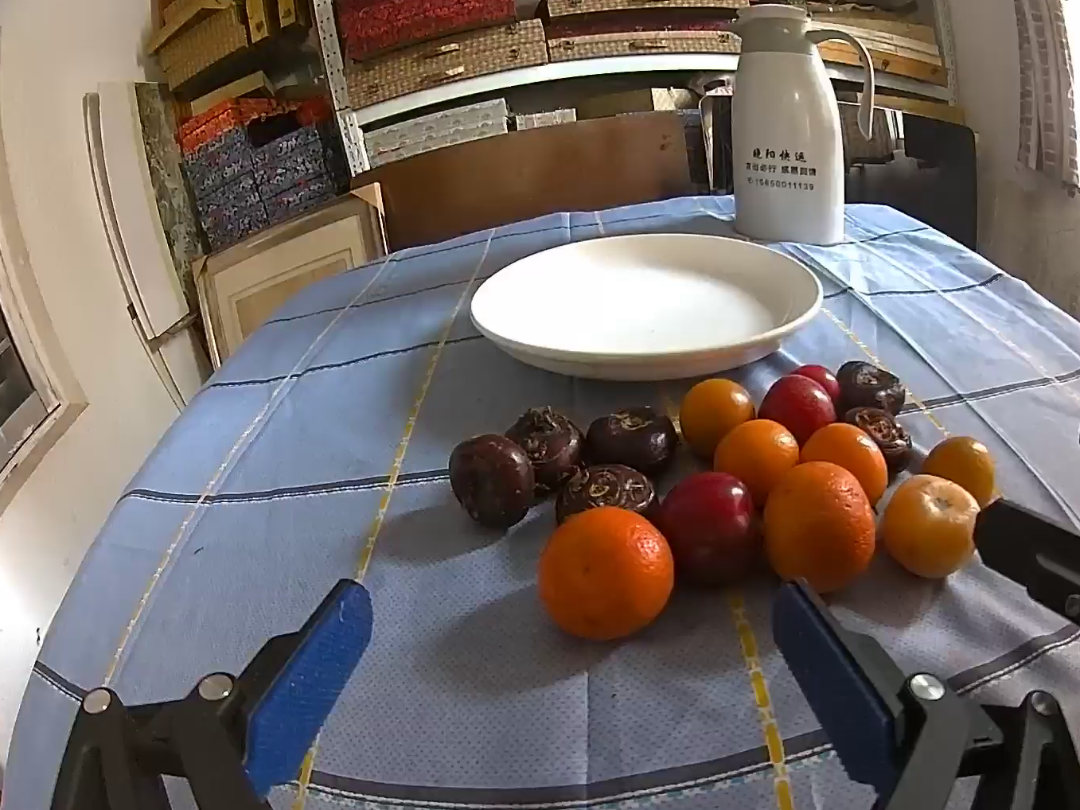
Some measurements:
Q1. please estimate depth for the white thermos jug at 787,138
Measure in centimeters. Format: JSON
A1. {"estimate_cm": 41.5}

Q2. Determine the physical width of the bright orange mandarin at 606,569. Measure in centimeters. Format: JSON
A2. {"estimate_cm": 4.4}

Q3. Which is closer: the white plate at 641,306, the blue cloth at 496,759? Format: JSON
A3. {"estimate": "blue cloth"}

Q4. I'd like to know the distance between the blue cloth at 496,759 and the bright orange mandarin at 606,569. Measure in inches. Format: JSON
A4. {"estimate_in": 2.9}

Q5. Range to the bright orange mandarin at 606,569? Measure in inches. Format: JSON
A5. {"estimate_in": 5.8}

